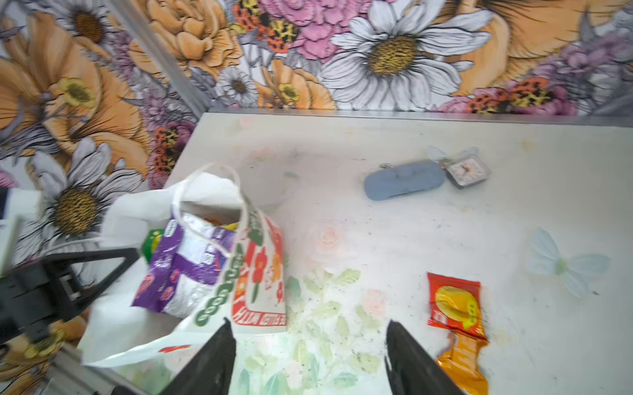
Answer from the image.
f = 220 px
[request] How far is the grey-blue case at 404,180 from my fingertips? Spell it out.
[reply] Forty-three centimetres.
